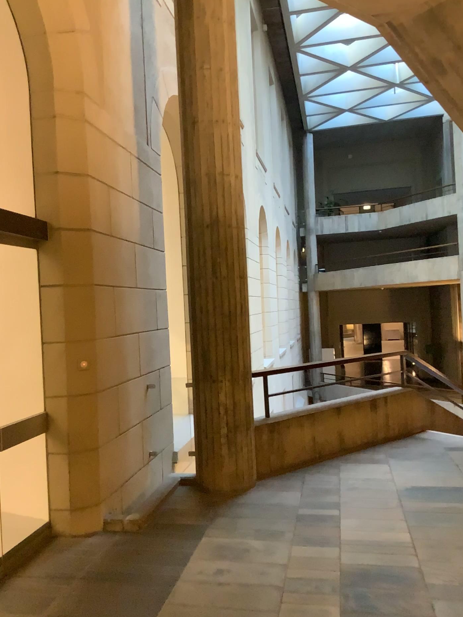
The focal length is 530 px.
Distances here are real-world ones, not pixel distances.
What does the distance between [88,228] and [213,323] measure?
4.17 ft

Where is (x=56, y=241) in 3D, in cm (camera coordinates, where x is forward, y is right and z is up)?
(367, -121, 46)

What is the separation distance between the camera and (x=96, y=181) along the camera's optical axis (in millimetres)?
3891

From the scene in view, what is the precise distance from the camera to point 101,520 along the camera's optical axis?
12.3 ft

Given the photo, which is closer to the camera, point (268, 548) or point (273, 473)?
point (268, 548)

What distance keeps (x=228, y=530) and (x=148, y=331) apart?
1.84 m

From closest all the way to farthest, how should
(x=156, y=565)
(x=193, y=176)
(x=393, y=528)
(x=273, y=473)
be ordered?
(x=156, y=565), (x=393, y=528), (x=193, y=176), (x=273, y=473)

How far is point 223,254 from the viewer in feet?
14.4

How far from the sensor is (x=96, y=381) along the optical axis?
12.4 ft

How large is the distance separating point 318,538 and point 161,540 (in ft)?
3.38

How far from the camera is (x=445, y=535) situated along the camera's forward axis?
343 cm

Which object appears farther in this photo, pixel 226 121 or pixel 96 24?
pixel 226 121

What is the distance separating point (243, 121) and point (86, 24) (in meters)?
1.51

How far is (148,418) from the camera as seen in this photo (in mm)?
4654

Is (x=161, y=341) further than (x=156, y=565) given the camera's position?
Yes

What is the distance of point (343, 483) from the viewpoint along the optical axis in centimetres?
447

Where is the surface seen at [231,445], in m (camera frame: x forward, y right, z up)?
(4.40, 0.00, -1.14)

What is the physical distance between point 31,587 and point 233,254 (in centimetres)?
274

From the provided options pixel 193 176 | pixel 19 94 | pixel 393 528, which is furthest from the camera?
pixel 193 176

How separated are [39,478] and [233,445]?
1526 millimetres

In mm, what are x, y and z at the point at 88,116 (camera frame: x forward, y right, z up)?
(3794, -1023, 1376)

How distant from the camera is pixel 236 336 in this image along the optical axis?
4436mm

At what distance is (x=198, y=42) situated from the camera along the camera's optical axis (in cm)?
437
